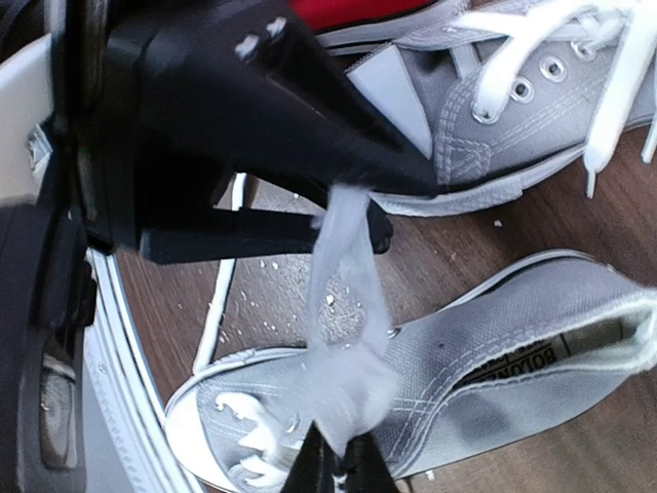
1. Approaching the red shoe at 352,26 to sweep it apart from the grey sneaker at 532,372: come at it from the right or left, in camera terms?
right
2. After swapping the positions of the red shoe at 352,26 and the grey sneaker at 532,372 in an editor, which side of the red shoe at 352,26 is the grey sneaker at 532,372 on, right or left?
left
3. Would an on-camera flash light the grey sneaker at 532,372 less strongly than the red shoe at 352,26?
no
